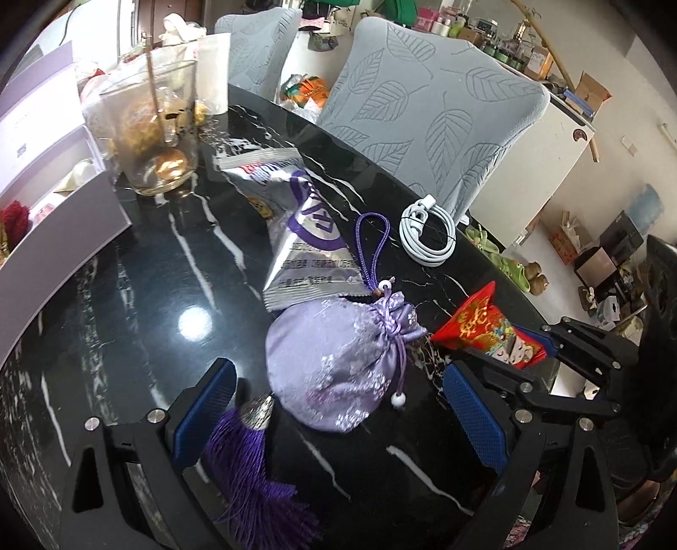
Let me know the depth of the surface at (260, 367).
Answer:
13.0 cm.
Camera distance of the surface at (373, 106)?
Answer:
44.1 cm.
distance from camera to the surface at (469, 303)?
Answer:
14.1 cm.
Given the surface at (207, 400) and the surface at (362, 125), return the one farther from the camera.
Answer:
The surface at (362, 125).
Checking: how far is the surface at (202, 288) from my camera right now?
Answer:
14.7 cm.
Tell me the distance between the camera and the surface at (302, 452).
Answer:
10.9 cm.
